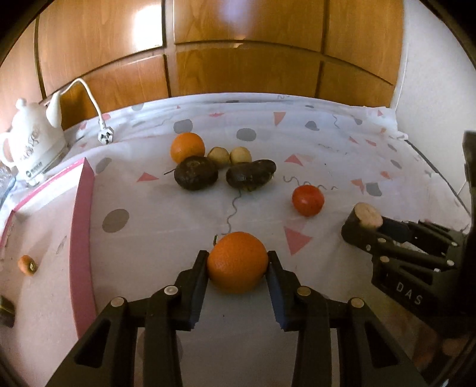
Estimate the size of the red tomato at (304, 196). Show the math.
Physical size ≈ 3.0 cm
Endpoints: (298, 186), (317, 214)
Size in pixels = √((317 − 298)² + (214 − 186)²) = 34 px
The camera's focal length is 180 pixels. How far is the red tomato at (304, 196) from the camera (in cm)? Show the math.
Depth = focal length × physical size / size in pixels = 180 × 3.0 / 34 = 15.9 cm
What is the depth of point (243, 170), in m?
0.161
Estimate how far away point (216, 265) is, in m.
0.096
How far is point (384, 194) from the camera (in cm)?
18.6
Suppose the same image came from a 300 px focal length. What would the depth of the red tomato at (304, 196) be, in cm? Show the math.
Depth = focal length × physical size / size in pixels = 300 × 3.0 / 34 = 26.5 cm
